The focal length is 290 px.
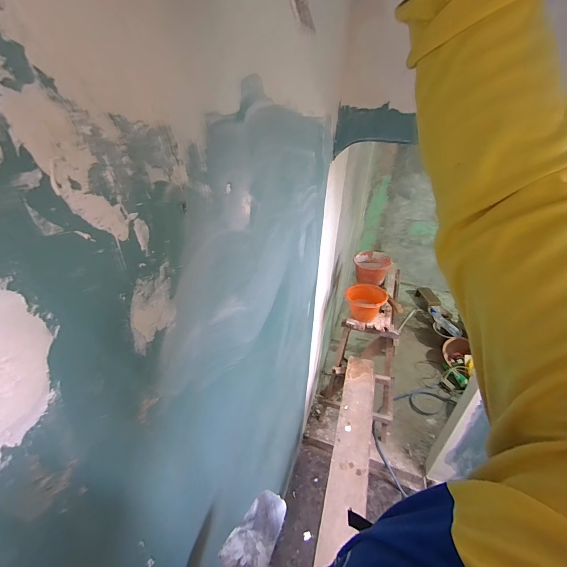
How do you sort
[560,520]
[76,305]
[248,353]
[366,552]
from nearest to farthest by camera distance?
[560,520]
[76,305]
[366,552]
[248,353]

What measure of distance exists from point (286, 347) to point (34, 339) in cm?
94.9

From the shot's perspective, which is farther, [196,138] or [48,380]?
[196,138]

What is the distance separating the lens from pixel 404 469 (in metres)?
2.157

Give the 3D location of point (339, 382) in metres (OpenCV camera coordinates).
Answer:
(0.427, 0.760, 2.228)

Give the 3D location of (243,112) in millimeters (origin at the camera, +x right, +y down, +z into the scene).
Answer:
(-60, -254, 432)

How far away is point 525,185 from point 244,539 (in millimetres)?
692

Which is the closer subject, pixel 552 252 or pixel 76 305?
pixel 552 252

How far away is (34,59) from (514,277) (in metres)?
0.328

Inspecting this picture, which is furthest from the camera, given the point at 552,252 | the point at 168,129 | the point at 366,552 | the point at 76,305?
the point at 168,129

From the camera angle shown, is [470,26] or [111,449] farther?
[111,449]

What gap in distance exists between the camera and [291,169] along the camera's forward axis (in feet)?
2.465

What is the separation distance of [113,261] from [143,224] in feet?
0.153

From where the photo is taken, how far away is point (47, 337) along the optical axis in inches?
7.81

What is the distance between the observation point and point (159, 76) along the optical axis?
262mm

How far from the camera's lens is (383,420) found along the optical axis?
2.123 m

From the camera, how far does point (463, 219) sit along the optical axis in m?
0.243

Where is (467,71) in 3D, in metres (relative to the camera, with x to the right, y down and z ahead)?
(0.133, -0.153, 0.210)

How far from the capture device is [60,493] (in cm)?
23.1

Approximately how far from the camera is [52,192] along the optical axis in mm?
185

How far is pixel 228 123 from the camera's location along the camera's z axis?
0.395m

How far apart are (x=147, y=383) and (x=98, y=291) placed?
136mm

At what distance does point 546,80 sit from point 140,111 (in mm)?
304
